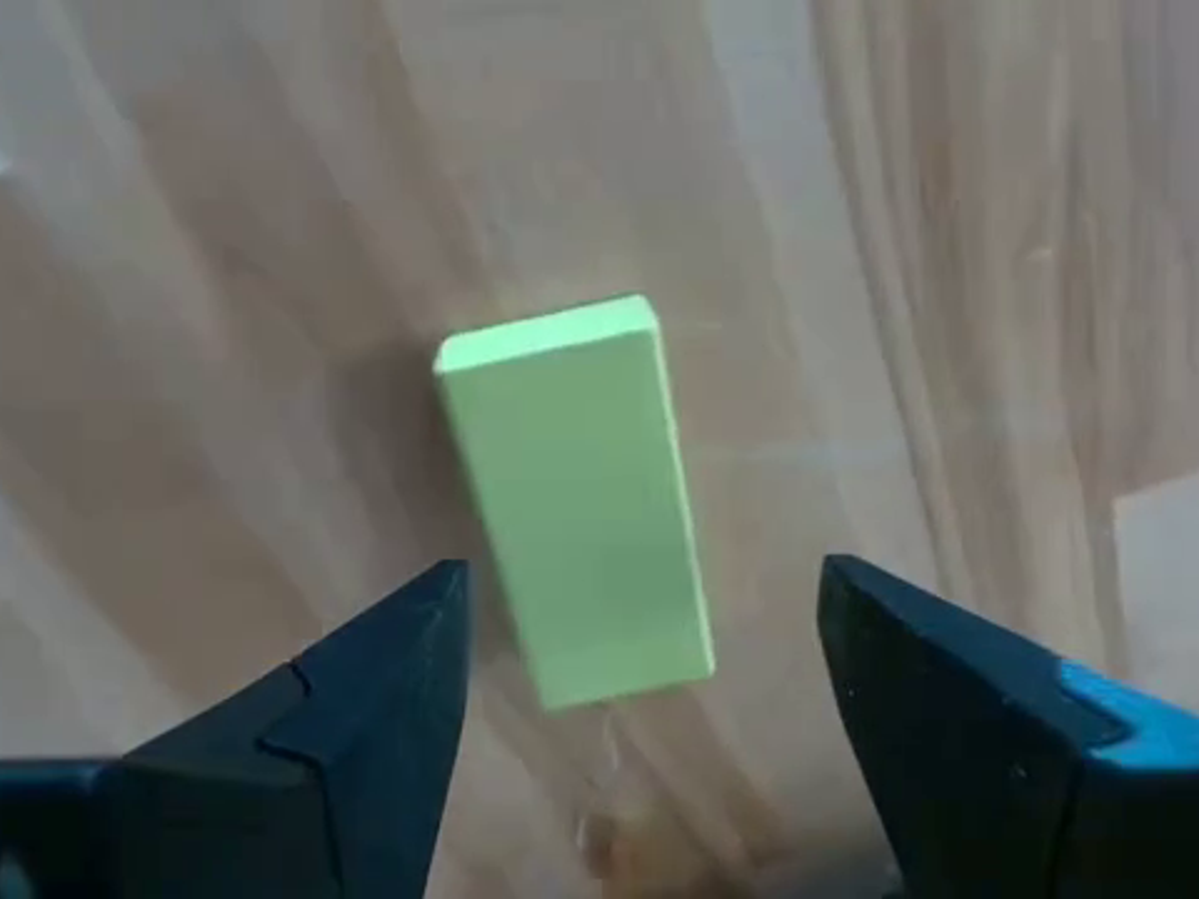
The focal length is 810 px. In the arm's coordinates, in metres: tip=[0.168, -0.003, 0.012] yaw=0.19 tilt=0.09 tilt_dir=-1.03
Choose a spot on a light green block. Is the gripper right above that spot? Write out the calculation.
Light green block: pixel (553, 378)
Going straight down, the gripper lands at: (641, 528)
Error right in the picture ≈ -0.014 m
Error up in the picture ≈ 0.025 m
Picture right, in the arm's axes = (cos(yaw), sin(yaw)) = (cos(0.19), sin(0.19)) = (0.982, 0.189)
Picture up, in the arm's axes = (-sin(yaw), cos(yaw)) = (-0.189, 0.982)
Move = error right × picture right + error up × picture up = -0.014 × (0.982, 0.189) + 0.025 × (-0.189, 0.982) = (-0.018, 0.022) m
Goal = tip + move = (0.168, -0.003) + (-0.018, 0.022) = (0.150, 0.019) m
Length of the move = √((-0.018)² + 0.022²) = 0.028 m
Lined up (within 0.02 m)? 0.028 ≥ 0.02, so no
